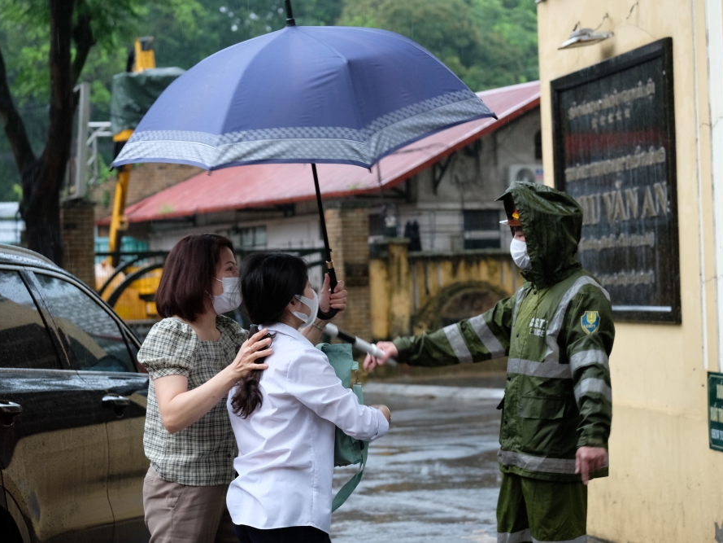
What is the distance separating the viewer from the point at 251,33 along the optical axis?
50.9 m

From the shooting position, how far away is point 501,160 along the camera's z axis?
25168 mm

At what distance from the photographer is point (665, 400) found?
6014 millimetres

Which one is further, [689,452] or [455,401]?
[455,401]

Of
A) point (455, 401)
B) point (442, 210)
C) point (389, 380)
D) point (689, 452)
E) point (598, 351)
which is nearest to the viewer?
point (598, 351)

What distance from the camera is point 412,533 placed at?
23.5 ft

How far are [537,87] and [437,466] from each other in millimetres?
16370

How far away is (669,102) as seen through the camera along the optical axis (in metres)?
5.89

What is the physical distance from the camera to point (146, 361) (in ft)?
11.5

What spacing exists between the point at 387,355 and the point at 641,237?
7.91 feet

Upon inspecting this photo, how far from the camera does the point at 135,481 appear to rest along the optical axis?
4816 mm

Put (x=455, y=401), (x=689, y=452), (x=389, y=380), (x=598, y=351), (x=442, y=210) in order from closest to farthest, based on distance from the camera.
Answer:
(x=598, y=351)
(x=689, y=452)
(x=455, y=401)
(x=389, y=380)
(x=442, y=210)

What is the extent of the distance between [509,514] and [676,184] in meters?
2.45

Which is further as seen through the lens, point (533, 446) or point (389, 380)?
point (389, 380)

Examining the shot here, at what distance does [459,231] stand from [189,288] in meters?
21.3

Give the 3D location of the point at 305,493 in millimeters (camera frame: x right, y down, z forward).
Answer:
(-171, 678, 3234)

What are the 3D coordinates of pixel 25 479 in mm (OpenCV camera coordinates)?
(-1288, 798, 4042)

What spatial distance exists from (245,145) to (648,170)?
3.19 metres

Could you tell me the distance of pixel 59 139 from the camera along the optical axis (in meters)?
13.6

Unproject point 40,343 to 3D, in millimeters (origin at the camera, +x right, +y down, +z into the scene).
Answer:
(-1362, 303, 4470)

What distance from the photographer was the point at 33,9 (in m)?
14.1

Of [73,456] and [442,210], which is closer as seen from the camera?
[73,456]

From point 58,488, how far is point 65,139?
1010cm
